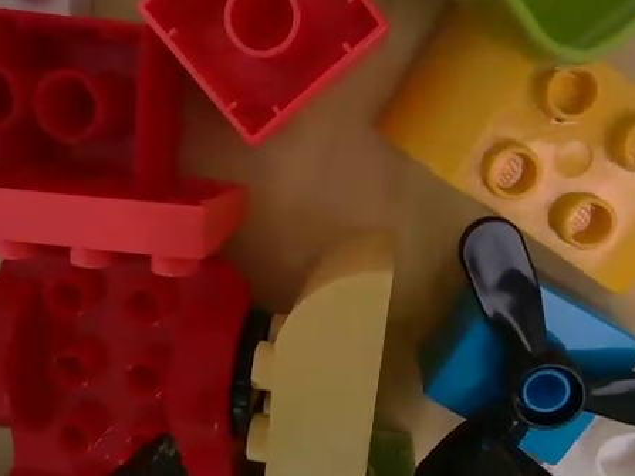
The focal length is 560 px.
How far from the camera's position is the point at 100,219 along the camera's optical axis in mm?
103

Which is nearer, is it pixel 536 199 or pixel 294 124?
pixel 536 199

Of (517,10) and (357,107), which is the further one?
(357,107)

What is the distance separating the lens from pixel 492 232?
0.331ft

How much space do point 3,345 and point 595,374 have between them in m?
0.119

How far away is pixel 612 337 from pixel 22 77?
0.123 meters

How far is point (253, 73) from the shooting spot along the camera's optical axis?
0.105 metres

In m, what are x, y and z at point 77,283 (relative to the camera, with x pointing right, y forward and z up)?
(-0.050, 0.116, -0.010)

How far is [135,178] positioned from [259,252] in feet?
0.117

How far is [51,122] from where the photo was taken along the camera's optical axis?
4.17 inches

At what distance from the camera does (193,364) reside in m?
0.111

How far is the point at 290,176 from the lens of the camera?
128mm

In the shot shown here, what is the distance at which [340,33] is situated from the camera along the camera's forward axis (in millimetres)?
100

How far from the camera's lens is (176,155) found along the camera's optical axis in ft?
0.412

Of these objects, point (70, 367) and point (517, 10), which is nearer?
point (517, 10)

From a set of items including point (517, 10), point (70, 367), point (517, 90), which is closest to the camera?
point (517, 10)

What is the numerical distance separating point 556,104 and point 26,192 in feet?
0.321

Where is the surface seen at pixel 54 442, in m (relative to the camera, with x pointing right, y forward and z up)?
(-0.059, 0.122, -0.046)

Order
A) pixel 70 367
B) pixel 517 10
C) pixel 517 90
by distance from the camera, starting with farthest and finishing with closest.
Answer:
pixel 70 367 → pixel 517 90 → pixel 517 10

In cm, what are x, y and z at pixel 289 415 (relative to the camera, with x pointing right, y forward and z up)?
(-0.6, 10.7, -3.5)

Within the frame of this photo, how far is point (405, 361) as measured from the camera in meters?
0.133

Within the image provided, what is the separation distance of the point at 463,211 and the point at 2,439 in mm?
138

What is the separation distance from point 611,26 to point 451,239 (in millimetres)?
61
